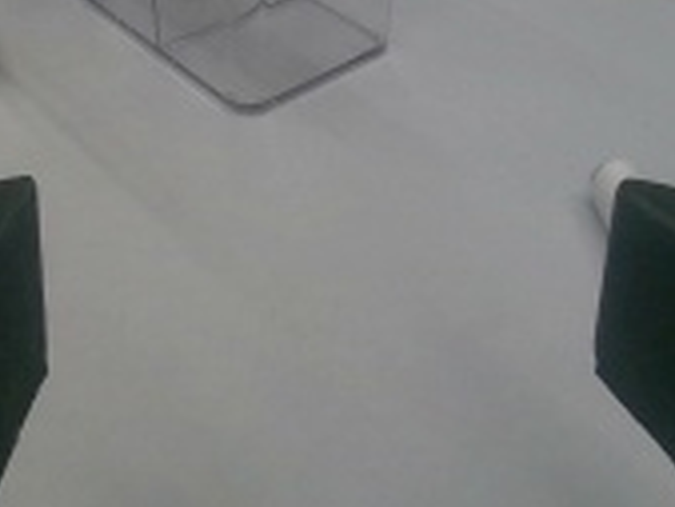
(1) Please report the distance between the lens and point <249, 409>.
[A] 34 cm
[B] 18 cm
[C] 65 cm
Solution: [B]
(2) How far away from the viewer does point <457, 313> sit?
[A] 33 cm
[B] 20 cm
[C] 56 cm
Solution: [B]
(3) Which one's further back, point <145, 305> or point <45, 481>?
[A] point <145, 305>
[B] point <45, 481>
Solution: [A]
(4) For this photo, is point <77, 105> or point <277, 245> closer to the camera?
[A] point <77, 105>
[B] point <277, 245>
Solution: [B]
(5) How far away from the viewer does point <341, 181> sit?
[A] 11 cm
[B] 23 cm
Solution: [B]
